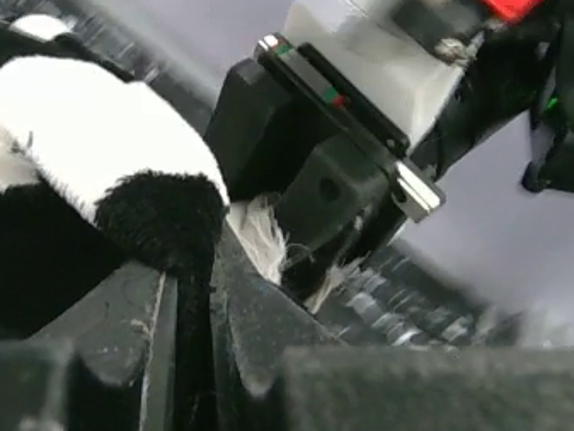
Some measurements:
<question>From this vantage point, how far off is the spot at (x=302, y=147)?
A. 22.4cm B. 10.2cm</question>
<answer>A. 22.4cm</answer>
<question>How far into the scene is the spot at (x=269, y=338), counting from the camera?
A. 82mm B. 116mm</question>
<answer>A. 82mm</answer>
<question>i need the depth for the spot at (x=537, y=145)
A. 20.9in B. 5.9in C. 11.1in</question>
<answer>C. 11.1in</answer>
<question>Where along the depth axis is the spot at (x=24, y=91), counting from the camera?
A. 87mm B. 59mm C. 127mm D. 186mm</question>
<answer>C. 127mm</answer>
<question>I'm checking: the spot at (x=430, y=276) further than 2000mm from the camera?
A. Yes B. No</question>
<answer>B. No</answer>
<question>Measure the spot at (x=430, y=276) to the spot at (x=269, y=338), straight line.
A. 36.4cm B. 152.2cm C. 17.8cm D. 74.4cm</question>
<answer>D. 74.4cm</answer>
